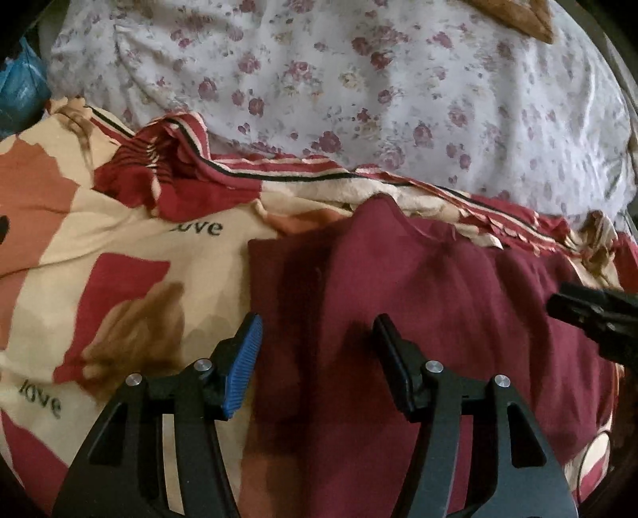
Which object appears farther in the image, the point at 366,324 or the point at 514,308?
the point at 514,308

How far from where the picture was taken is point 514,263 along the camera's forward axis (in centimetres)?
17.5

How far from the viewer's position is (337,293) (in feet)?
0.43

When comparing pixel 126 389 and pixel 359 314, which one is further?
pixel 359 314

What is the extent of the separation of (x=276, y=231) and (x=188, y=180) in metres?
0.13

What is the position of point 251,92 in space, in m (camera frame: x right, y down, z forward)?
(-0.073, -0.190, 0.223)

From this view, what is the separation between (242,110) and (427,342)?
28.4 cm

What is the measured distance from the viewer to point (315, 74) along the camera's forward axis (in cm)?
21.7

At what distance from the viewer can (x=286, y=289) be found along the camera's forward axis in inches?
6.32

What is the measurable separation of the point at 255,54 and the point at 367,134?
168 mm

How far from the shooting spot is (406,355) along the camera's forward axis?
85mm

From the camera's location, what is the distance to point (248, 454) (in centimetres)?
10.1

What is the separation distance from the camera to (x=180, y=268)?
17.4 centimetres

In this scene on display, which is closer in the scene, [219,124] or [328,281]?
[328,281]

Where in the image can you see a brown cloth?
[514,16]

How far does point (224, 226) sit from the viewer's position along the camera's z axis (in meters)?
0.21

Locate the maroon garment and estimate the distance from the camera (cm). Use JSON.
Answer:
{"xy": [419, 287], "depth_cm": 15.1}

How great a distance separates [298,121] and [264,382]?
9.88 inches

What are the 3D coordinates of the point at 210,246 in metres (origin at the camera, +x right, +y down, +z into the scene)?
(-0.088, -0.012, 0.191)
